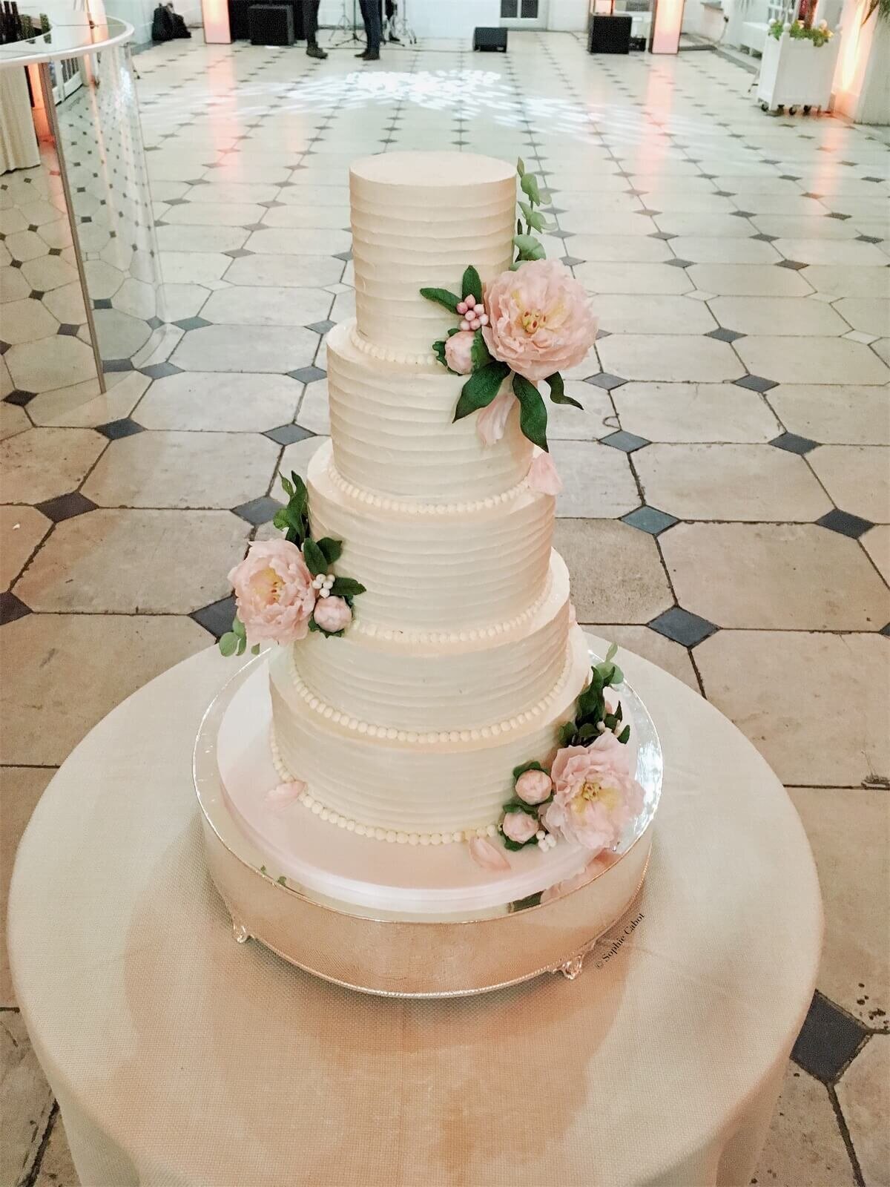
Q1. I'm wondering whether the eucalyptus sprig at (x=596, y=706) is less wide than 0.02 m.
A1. No

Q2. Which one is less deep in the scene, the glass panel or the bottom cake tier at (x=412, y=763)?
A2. The bottom cake tier

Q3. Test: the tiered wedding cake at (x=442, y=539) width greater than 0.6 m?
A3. No

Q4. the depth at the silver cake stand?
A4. 1.29 m

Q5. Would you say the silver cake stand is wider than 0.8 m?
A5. No

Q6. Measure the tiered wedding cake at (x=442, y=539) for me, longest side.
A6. 0.63 m

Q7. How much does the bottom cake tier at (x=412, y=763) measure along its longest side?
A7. 0.27 m

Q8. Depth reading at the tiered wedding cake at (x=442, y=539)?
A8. 1.23 m

